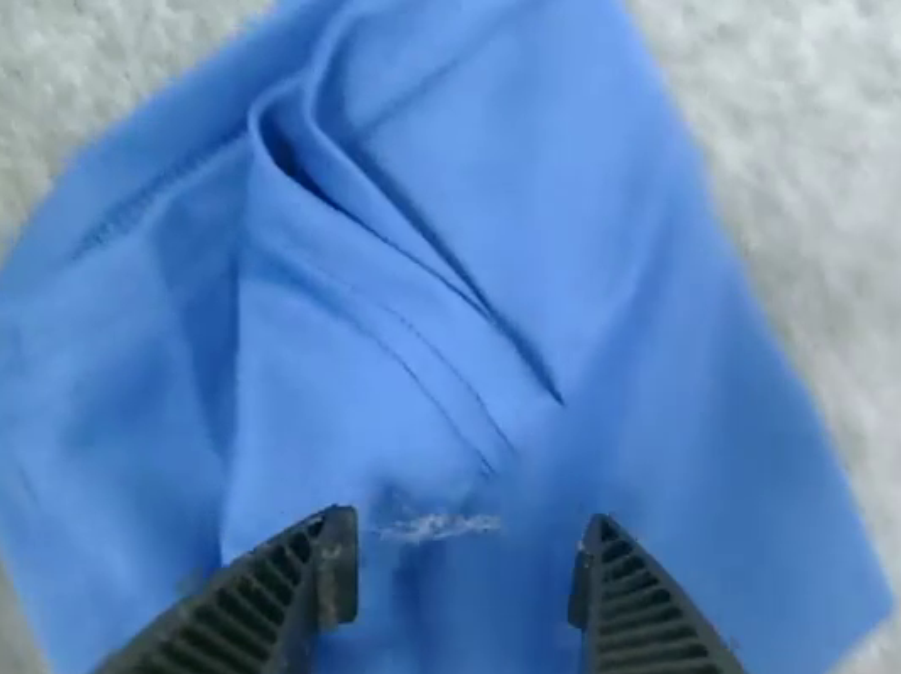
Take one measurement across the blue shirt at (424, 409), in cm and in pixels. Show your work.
Real span ≈ 16.9 cm
Edges: (17, 594), (739, 266)
Span in pixels = √((739 - 17)² + (594 - 266)²) = 793 px
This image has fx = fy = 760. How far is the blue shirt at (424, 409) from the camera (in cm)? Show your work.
Distance = focal length · real span / span in pixels = 760 · 16.9 / 793 = 16.2 cm
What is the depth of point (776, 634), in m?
0.168
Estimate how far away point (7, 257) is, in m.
0.155
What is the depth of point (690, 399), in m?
0.162
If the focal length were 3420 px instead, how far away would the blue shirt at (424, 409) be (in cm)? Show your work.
Distance = focal length · real span / span in pixels = 3420 · 16.9 / 793 = 72.9 cm
